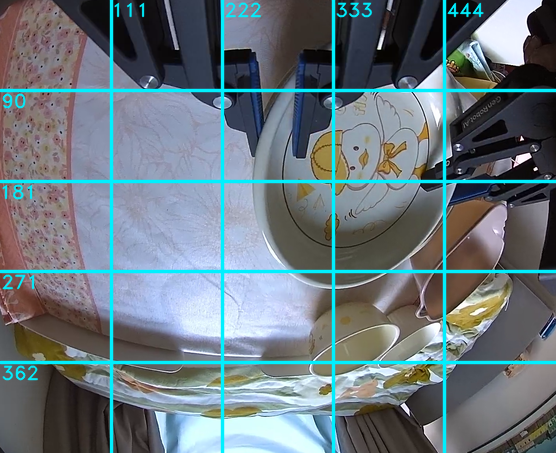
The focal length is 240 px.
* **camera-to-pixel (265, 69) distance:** 13 centimeters
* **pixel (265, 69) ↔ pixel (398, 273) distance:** 26 centimeters
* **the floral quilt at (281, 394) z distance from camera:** 78 centimeters
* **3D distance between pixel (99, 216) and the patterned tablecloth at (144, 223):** 4 centimeters
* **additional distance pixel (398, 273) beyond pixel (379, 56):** 21 centimeters
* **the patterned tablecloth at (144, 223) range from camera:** 17 centimeters
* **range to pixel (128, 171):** 15 centimeters
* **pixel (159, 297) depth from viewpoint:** 21 centimeters
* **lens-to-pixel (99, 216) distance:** 16 centimeters
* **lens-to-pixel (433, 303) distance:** 26 centimeters
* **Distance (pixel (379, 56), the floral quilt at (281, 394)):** 102 centimeters
